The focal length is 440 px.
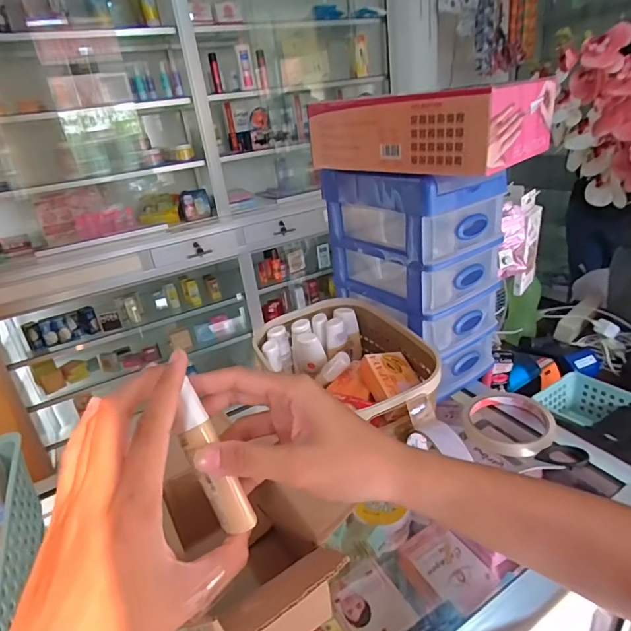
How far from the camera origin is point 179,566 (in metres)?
0.21

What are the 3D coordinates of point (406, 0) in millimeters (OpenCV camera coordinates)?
(396, -1375, 1898)

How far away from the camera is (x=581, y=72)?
855mm

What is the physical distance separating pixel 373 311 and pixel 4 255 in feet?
5.03

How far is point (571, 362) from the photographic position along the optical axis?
0.91m

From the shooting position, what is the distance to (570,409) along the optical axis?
0.82m

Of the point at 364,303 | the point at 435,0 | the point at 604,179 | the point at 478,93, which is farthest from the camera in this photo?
the point at 435,0

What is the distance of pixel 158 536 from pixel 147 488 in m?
0.02

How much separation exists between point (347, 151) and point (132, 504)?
0.39m

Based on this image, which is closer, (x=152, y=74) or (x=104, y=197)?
(x=152, y=74)

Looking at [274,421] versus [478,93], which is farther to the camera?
[478,93]

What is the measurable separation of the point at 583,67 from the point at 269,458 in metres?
0.99

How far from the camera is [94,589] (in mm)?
190

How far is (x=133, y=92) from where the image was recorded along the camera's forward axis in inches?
61.45

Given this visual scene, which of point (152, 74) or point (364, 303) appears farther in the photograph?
point (152, 74)

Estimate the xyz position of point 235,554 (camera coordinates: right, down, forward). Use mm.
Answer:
(-43, 130, 237)

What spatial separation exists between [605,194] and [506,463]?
2.553 ft

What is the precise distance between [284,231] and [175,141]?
608 mm

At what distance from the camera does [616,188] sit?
3.094 feet

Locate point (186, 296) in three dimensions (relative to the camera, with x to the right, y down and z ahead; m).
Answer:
(-0.521, -0.076, 1.758)

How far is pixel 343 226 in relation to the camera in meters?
0.55

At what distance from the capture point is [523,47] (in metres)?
2.29

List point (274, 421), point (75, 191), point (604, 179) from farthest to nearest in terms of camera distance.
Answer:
1. point (75, 191)
2. point (604, 179)
3. point (274, 421)
